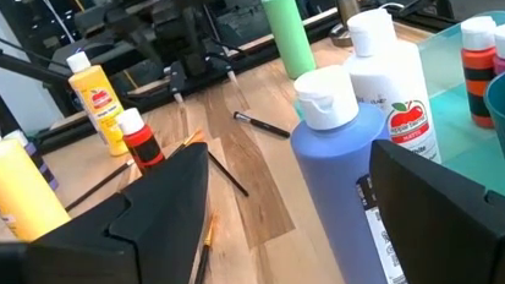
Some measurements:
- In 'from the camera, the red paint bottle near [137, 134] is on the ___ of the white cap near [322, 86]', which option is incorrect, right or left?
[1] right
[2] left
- [1]
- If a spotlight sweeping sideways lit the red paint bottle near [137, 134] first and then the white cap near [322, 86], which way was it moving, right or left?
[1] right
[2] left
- [1]
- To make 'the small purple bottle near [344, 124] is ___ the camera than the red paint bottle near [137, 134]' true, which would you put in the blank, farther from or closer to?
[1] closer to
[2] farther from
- [1]
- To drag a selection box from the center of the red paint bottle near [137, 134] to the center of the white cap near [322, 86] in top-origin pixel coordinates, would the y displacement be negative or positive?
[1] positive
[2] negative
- [2]
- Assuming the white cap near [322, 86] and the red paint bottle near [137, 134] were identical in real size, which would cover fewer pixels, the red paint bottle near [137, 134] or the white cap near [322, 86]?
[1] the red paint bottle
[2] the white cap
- [1]
